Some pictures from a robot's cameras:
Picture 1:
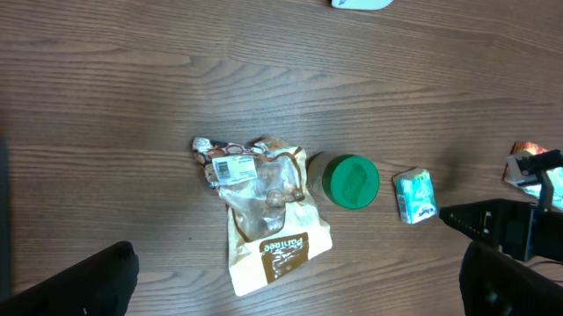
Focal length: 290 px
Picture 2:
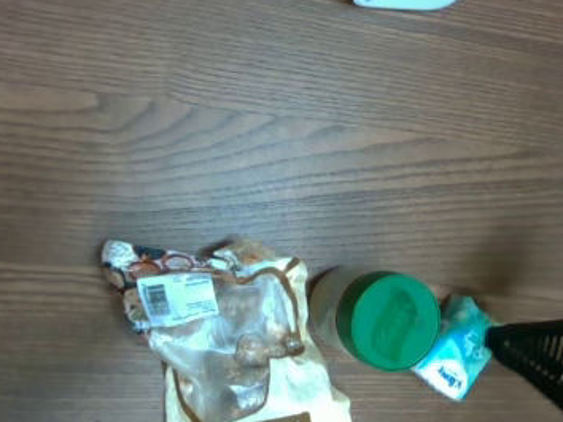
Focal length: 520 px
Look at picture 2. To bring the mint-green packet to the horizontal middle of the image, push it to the left.
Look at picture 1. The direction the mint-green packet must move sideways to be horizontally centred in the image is left.
